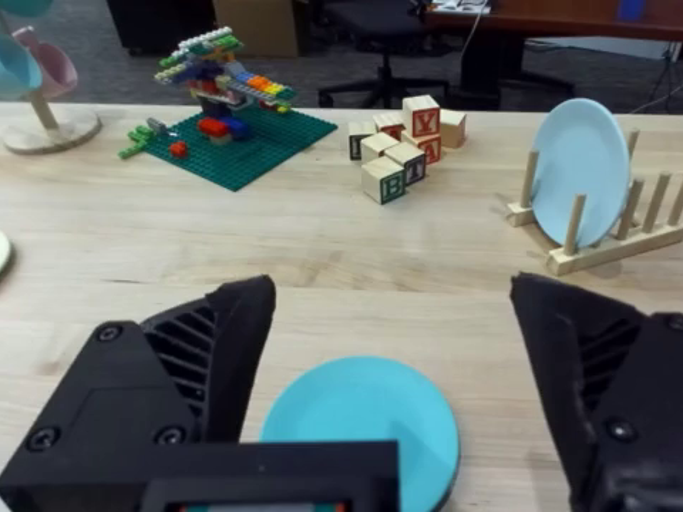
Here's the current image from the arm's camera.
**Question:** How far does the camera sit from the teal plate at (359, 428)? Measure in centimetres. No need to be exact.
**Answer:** 31 cm

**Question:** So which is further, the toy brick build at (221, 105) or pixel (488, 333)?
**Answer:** The toy brick build at (221, 105)

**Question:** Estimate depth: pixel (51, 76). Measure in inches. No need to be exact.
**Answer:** 24 in

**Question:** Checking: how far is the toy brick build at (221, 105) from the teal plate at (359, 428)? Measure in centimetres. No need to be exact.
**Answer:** 42 cm

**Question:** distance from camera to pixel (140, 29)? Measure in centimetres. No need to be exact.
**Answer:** 323 cm

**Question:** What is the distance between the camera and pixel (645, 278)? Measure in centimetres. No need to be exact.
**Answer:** 39 cm

